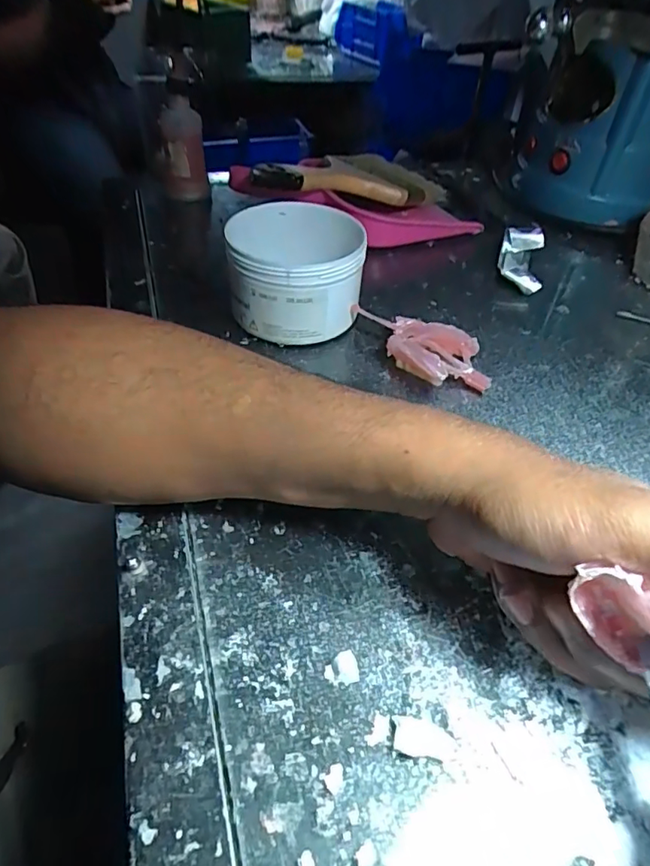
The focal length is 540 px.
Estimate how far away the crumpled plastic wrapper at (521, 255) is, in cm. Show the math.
Edge pixels: (530, 227), (526, 296)
Physical size ≈ 5.6 cm
Size in pixels = √((530 - 526)² + (296 - 227)²) = 69 px
Depth = focal length · physical size / size in pixels = 540 · 5.6 / 69 = 43.8 cm
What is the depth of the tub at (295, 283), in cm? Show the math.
Edge pixels: (295, 202), (295, 346)
Physical size ≈ 9.9 cm
Size in pixels = 346 - 202 = 144 px
Depth = focal length · physical size / size in pixels = 540 · 9.9 / 144 = 37.1 cm
